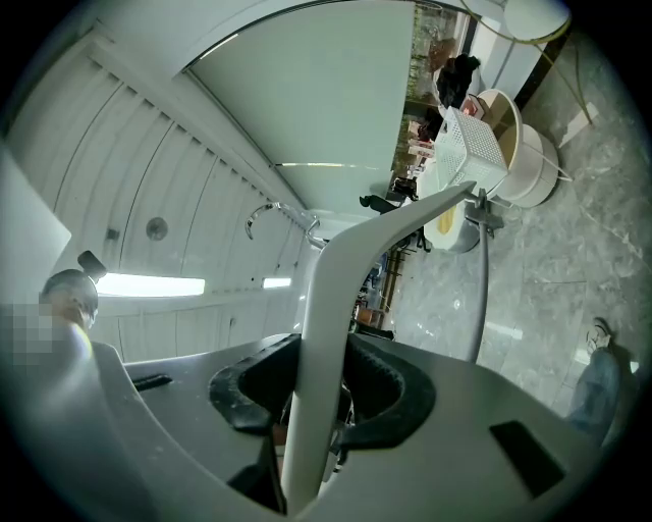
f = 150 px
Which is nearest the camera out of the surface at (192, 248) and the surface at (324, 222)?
the surface at (192, 248)
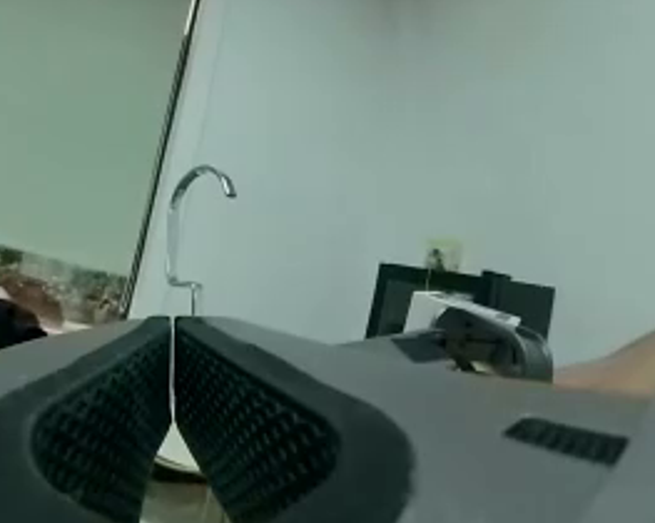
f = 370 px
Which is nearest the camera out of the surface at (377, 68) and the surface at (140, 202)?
the surface at (140, 202)
